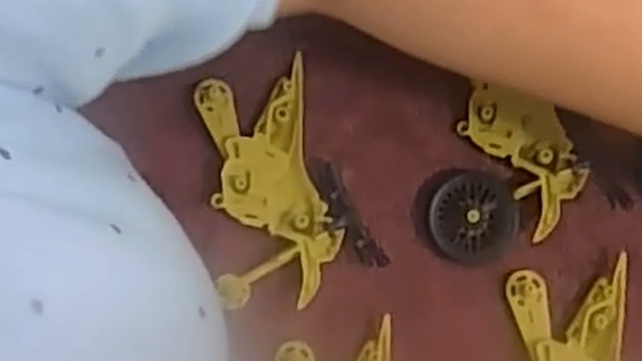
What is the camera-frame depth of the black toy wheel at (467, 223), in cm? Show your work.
Edge pixels: (473, 170), (473, 265)
True size across the view: about 4.0 cm
Size in the image = 265 - 170 = 95 px
Focal length: about 880 px
Distance from the camera = focal length * true size / size in the image = 880 * 4.0 / 95 = 37.1 cm
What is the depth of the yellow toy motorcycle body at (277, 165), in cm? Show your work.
Edge pixels: (277, 80), (305, 307)
True size across the view: about 9.9 cm
Size in the image = sqrt((305 - 277)^2 + (307 - 80)^2) = 229 px
Distance from the camera = focal length * true size / size in the image = 880 * 9.9 / 229 = 38.0 cm
